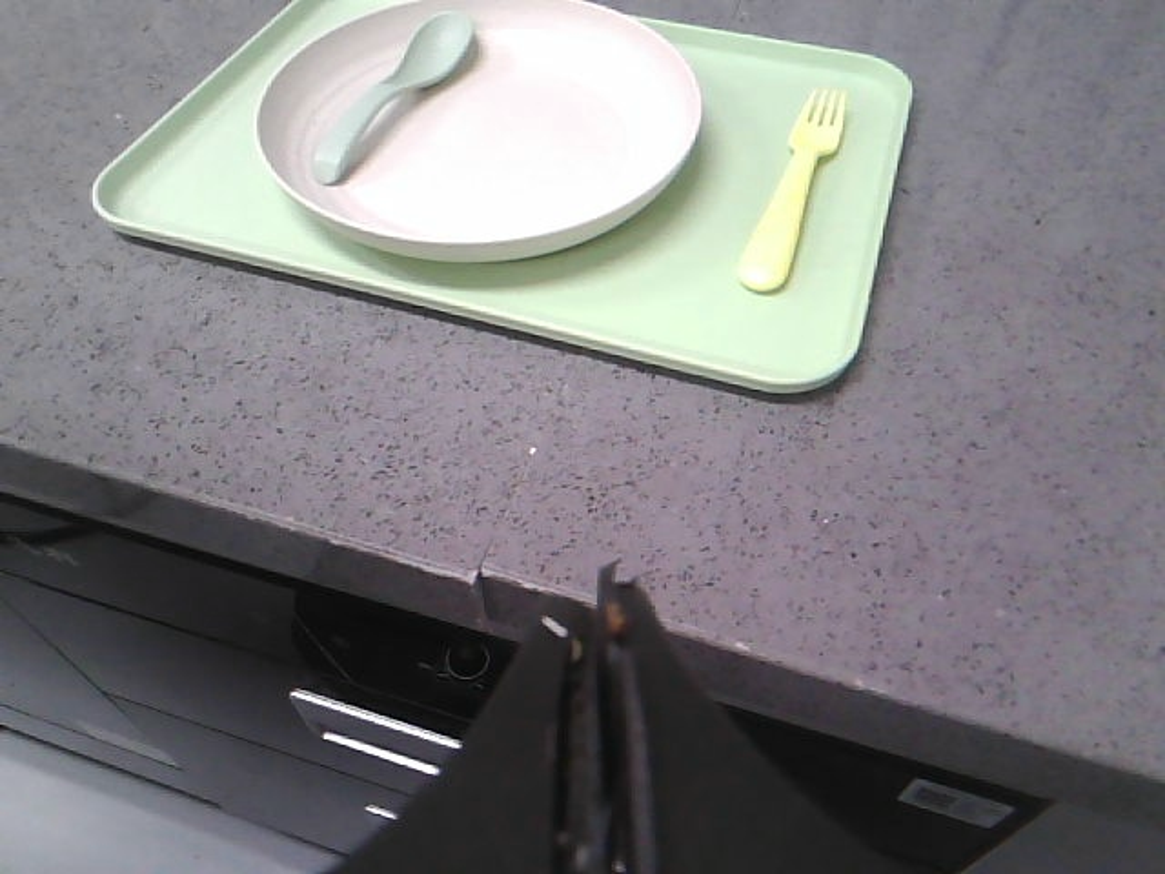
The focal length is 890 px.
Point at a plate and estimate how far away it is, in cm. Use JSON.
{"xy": [568, 119], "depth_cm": 49.1}
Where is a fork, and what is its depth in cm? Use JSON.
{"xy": [814, 137], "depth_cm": 47.6}
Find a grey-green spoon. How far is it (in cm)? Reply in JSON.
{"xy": [439, 46], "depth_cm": 51.2}
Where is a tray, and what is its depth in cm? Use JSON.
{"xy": [648, 292], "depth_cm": 40.8}
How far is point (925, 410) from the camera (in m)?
0.365
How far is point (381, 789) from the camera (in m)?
0.705
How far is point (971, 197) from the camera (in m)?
0.450
